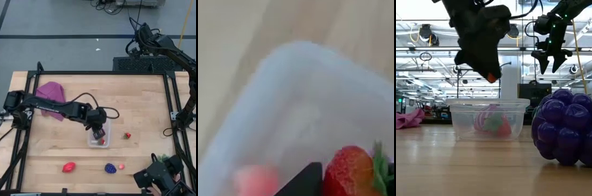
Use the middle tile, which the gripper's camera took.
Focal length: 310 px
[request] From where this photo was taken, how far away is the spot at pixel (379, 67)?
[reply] Somewhere near 0.221 metres.
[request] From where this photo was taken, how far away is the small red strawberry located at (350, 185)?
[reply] Somewhere near 0.090 metres.
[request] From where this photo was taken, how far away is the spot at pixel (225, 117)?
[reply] Somewhere near 0.215 metres.
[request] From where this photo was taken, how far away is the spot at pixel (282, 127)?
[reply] Somewhere near 0.212 metres.
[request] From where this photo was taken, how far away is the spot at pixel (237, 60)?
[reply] Somewhere near 0.223 metres.
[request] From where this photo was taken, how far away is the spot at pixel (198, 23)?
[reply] Somewhere near 0.228 metres.
